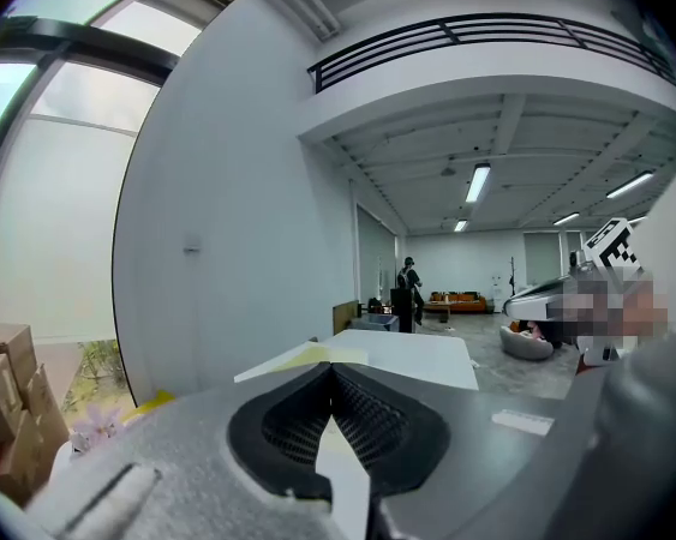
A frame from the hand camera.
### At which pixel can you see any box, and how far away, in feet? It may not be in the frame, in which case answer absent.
(301, 358), 1.7 feet

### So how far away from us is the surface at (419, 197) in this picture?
Estimated at 11.4 feet.

